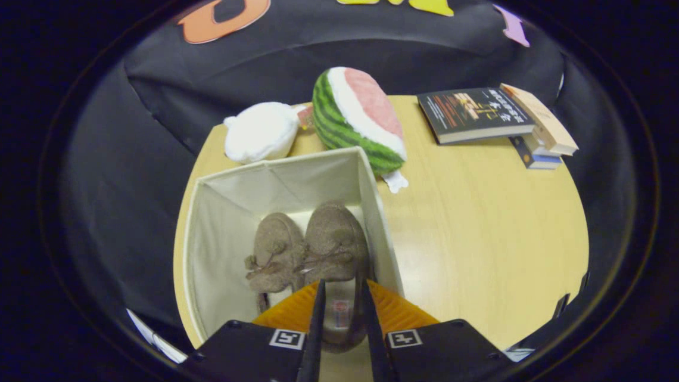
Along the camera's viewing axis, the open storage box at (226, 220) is 21.8 cm out.
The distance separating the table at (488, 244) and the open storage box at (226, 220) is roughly 41.7 cm.
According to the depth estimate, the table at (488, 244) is 24.9 cm from the camera.
